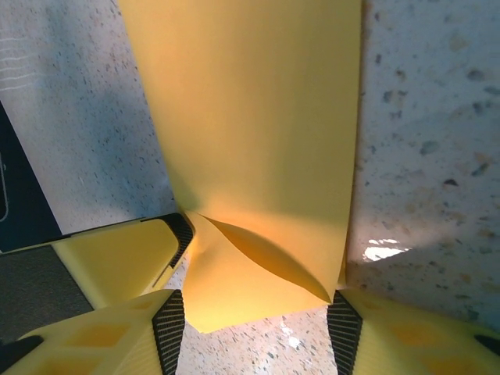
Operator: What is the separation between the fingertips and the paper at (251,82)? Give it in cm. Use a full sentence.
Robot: The gap between the jaw tips and the paper at (251,82) is about 7 centimetres.
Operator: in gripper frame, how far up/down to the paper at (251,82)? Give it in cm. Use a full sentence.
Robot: For the arm to point straight at the paper at (251,82), its up/down shift in the end effector's frame is 6 centimetres up.
